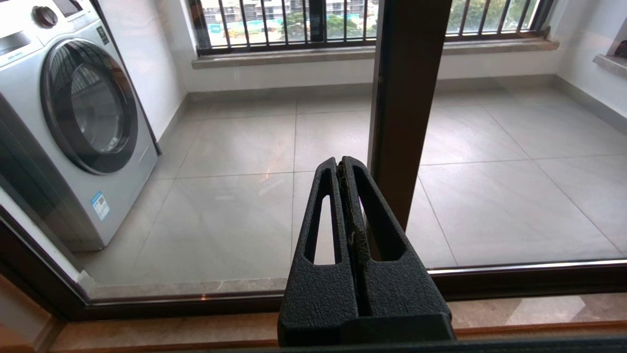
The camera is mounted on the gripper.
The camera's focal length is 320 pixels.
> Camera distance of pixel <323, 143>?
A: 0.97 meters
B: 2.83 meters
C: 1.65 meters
C
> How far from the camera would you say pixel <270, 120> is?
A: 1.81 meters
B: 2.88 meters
A
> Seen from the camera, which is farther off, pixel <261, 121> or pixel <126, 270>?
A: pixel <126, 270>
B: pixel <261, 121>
B
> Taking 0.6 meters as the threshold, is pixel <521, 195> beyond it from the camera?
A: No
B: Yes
B
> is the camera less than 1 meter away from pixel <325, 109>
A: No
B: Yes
A
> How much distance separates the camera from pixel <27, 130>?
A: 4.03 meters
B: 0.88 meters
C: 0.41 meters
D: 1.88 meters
B
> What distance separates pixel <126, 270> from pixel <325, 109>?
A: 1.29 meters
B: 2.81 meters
A
